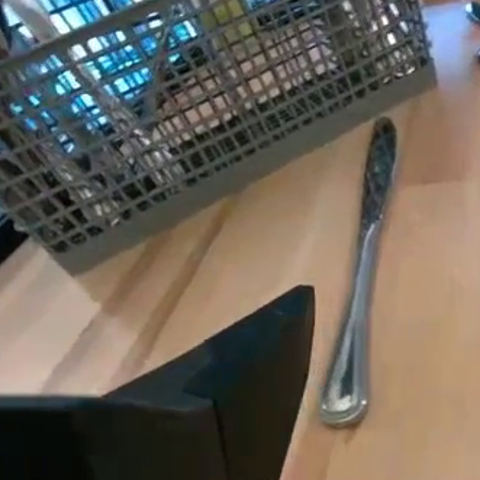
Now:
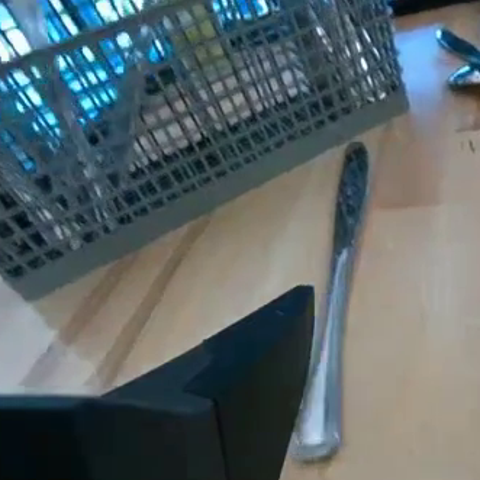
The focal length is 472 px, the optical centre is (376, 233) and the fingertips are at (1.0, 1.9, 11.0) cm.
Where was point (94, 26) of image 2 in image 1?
[125, 7]
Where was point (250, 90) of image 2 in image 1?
[278, 68]
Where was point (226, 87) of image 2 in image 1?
[255, 66]
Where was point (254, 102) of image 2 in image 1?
[282, 79]
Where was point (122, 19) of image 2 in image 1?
out of view
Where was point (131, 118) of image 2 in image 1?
[164, 97]
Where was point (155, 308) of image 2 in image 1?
[190, 281]
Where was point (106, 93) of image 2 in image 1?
[139, 74]
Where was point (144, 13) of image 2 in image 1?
out of view
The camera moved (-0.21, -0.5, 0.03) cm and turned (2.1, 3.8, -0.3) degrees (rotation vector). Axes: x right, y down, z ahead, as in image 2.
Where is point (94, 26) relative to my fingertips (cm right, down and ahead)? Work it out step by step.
In image 1: (125, 7)
Lens distortion: small
Corrected for the turn = (125, 7) rotated by (-2.1, -3.8, 0.3) degrees = (89, 18)
Shift in y = 18 − 26 = -8 px, too small to triangulate
Depth ≈ 26.2 cm
Right of the camera ≈ -15.9 cm
Down from the camera ≈ -11.6 cm
Offset = (right, down, depth) − fingertips = (-15.9, -11.6, 26.2) − (1.0, 1.9, 11.0) = (-16.9, -13.5, 15.2) cm
Between the fingers? no
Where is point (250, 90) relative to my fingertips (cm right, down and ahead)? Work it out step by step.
In image 1: (278, 68)
Lens distortion: small
Corrected for the turn = (278, 68) rotated by (-2.1, -3.8, 0.3) degrees = (247, 84)
Shift in y = 84 − 90 = -6 px, too small to triangulate
Depth ≈ 32.6 cm
Right of the camera = (x − centre x) × depth ÷ focal length = (250 − 376) × 32.6 ÷ 472 = -8.7 cm
Down from the camera = (y − centre y) × depth ÷ focal length = (90 − 233) × 32.6 ÷ 472 = -9.9 cm
Offset = (right, down, depth) − fingertips = (-8.7, -9.9, 32.6) − (1.0, 1.9, 11.0) = (-9.7, -11.8, 21.6) cm
Between the fingers? no
